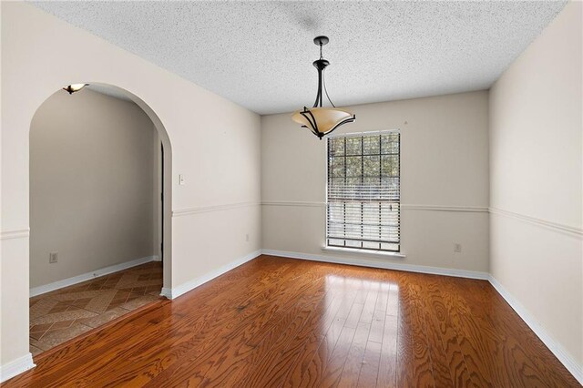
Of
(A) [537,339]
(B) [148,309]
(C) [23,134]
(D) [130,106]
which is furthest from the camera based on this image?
(D) [130,106]

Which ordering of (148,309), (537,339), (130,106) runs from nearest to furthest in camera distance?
1. (537,339)
2. (148,309)
3. (130,106)

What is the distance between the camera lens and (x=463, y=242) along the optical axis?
3.98 meters

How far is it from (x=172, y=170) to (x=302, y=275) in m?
2.23

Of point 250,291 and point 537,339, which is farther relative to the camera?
point 250,291

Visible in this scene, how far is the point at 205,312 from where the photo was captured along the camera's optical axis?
2.88 meters

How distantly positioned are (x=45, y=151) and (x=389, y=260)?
484 centimetres

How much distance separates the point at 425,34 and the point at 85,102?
4184 millimetres

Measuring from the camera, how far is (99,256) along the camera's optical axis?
4062 millimetres

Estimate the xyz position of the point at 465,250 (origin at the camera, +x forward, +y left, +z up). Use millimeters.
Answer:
(3971, -2407, -790)

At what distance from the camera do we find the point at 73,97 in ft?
12.2

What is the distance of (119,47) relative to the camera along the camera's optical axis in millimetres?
2688

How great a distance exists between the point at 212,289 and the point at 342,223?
2.29m

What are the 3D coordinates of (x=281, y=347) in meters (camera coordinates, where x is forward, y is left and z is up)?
(2.27, 0.08, -1.21)

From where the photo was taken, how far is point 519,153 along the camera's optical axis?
2.86m

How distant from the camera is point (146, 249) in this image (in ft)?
15.7

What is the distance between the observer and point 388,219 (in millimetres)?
4418

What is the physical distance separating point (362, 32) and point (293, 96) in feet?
5.81

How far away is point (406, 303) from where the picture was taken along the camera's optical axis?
309 cm

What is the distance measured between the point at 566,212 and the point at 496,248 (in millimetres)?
1715

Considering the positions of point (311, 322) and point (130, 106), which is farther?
point (130, 106)

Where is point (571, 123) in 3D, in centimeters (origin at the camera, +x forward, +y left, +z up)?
(200, -196, 49)
